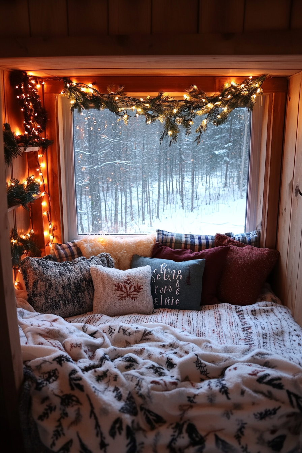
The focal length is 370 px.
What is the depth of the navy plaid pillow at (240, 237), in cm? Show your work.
Edge pixels: (224, 234), (260, 234)
Real span ≈ 26.0 cm
Span in pixels = 260 − 224 = 36 px
Depth = focal length × real span ÷ span in pixels = 370 × 26.0 ÷ 36 = 267.2 cm
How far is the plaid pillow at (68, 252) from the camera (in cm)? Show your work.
Edge pixels: (50, 253), (80, 250)
Real span ≈ 21.1 cm
Span in pixels = √((80 − 50)² + (253 − 250)²) = 30 px
Depth = focal length × real span ÷ span in pixels = 370 × 21.1 ÷ 30 = 260.2 cm
